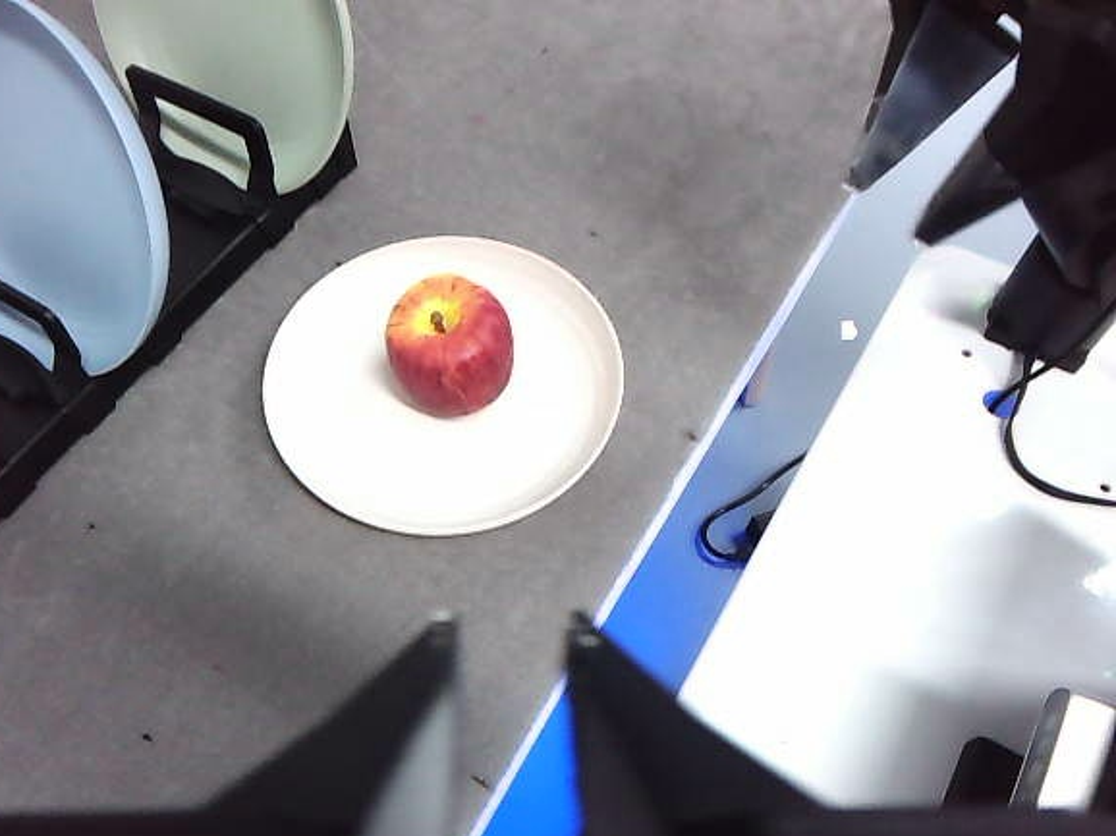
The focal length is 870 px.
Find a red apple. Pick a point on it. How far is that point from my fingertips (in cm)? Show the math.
Where the fingertips would meet: pixel (511, 641), depth ≈ 13.3 cm
Red apple: pixel (448, 329), depth ≈ 45.9 cm
Forward = object depth − fingertip depth = 45.9 − 13.3 = 32.6 cm
Right of the fingertips ≈ -3.3 cm
Down from the fingertips ≈ -9.8 cm
Total distance = √(forward² + right² + down²) = √(32.6² + (-3.3)² + (-9.8)²) = 34.2 cm
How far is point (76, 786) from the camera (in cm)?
40.9
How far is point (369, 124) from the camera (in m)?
0.622
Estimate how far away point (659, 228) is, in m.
0.572
